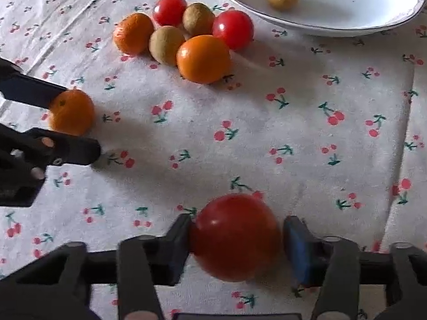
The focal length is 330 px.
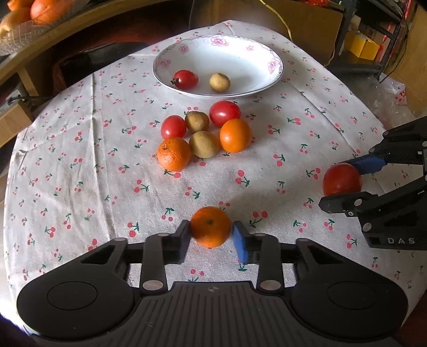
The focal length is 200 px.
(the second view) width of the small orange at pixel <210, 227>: 2.9 cm
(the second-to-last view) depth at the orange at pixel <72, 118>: 18.1 cm
